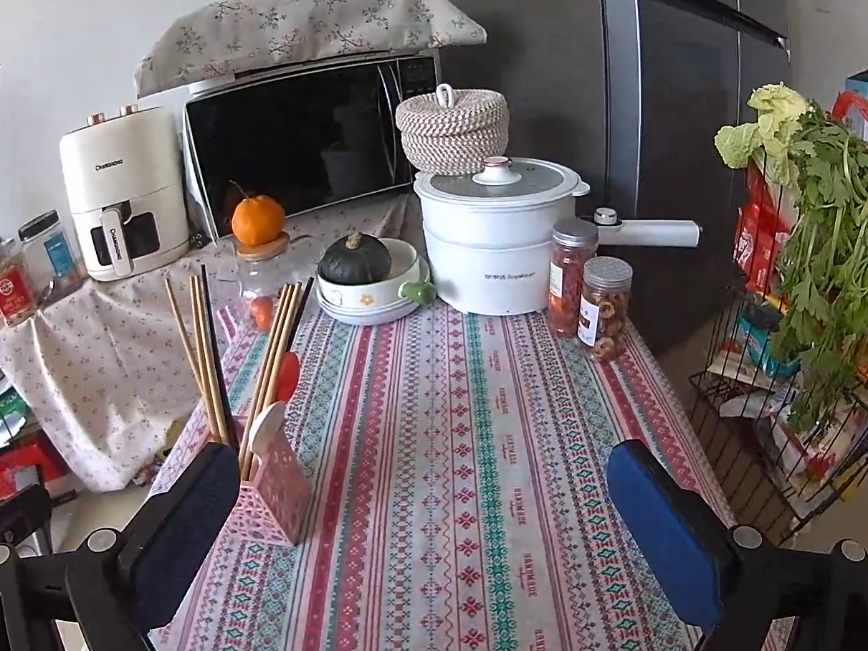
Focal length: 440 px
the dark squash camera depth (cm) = 60.1
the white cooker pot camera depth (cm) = 52.4
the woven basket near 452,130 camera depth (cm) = 54.7
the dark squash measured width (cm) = 9.9
